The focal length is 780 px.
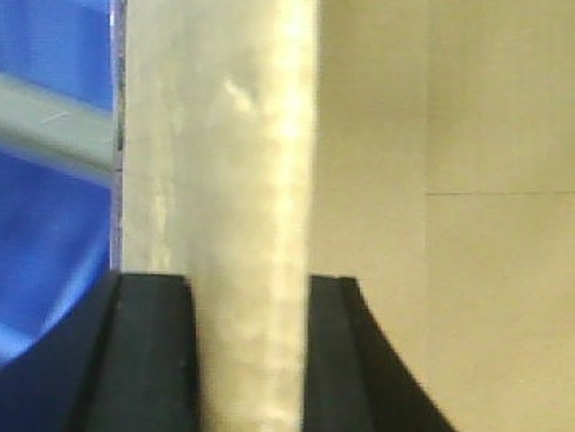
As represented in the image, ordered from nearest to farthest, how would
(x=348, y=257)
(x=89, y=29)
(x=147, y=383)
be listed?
(x=147, y=383), (x=348, y=257), (x=89, y=29)

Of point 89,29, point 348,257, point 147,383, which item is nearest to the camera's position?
point 147,383

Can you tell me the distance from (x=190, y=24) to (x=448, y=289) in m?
0.253

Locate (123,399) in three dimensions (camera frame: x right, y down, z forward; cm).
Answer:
(-1.7, 1.9, 8.5)

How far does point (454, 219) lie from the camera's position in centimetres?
34.5

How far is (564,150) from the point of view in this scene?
361 millimetres

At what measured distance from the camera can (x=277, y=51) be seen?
3.23 inches

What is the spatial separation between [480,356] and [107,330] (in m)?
0.276

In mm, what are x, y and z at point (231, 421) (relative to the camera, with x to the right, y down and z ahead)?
(-6, 21, 84)

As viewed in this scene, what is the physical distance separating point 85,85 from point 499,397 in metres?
0.431

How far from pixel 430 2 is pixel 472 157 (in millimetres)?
68

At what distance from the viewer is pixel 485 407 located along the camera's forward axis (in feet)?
1.145

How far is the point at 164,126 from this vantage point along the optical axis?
0.413 feet

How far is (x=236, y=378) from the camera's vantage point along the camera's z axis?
0.279ft

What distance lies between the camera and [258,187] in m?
0.083

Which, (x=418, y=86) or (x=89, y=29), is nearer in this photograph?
(x=418, y=86)

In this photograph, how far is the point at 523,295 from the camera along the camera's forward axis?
0.355m

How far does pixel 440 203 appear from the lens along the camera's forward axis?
1.127 feet

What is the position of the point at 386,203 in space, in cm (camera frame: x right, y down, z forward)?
(4.1, -0.6, 33.2)

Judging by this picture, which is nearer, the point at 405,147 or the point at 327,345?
the point at 327,345

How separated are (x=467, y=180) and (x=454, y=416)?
99 millimetres

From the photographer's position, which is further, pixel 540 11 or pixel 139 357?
pixel 540 11

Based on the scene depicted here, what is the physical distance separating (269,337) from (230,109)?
0.086 feet
